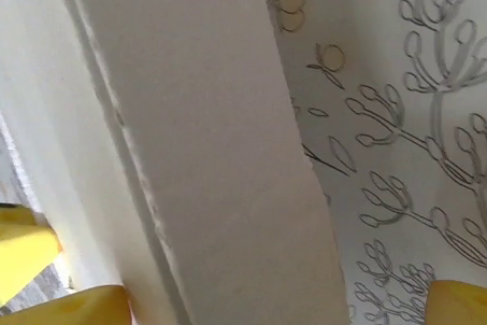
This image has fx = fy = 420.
the box at (217,132) offset from gripper (L/R) (m) = left: 0.010
